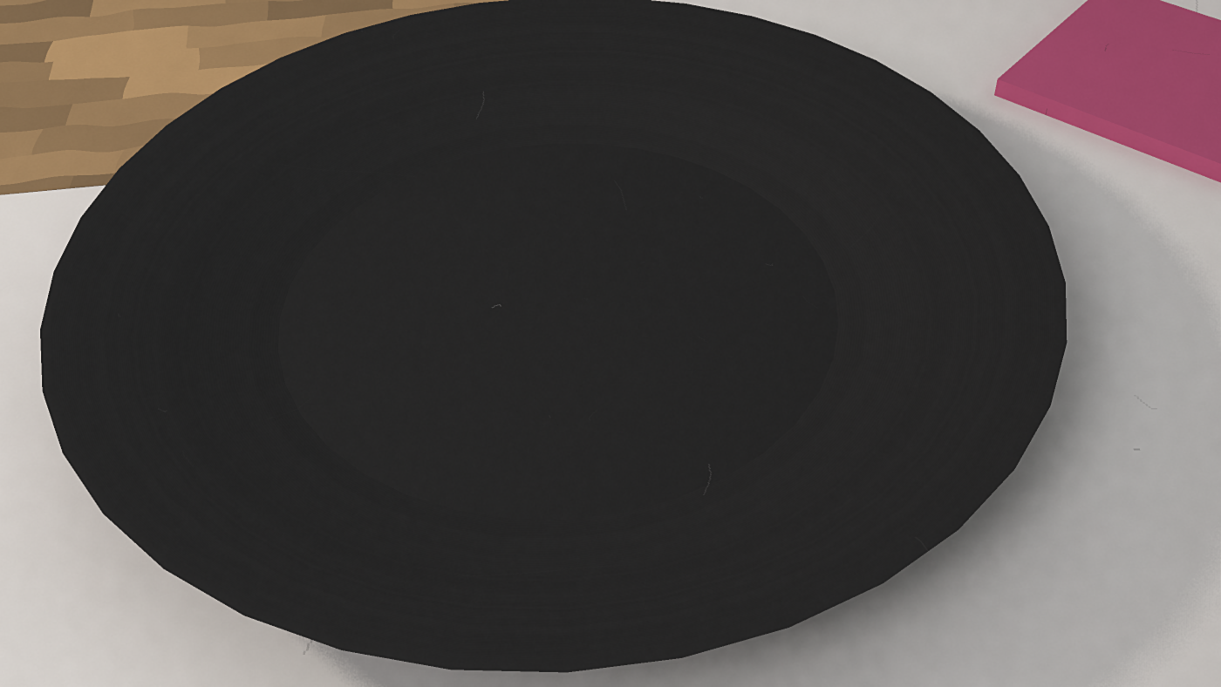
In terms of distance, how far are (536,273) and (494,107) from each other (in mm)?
80

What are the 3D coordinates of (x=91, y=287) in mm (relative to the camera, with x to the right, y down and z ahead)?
(-140, -15, 382)

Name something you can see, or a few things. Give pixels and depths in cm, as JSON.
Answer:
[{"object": "plate", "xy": [553, 334], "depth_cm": 39.1}]

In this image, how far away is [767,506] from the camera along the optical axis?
338mm

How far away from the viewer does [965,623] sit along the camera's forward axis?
0.324m

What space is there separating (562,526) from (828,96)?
0.181m

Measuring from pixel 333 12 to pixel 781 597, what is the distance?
31.8 centimetres

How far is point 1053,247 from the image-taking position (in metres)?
0.382

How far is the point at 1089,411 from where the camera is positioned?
1.218 feet

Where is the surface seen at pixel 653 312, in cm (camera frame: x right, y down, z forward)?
(1.2, -0.9, 39.6)

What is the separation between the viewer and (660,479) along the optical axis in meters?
0.352

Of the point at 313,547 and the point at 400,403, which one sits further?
the point at 400,403

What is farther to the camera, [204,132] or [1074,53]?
[1074,53]

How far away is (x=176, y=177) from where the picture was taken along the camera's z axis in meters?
0.421

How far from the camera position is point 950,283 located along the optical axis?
38.7 centimetres

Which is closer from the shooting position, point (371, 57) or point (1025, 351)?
point (1025, 351)

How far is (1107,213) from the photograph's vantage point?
0.432 metres
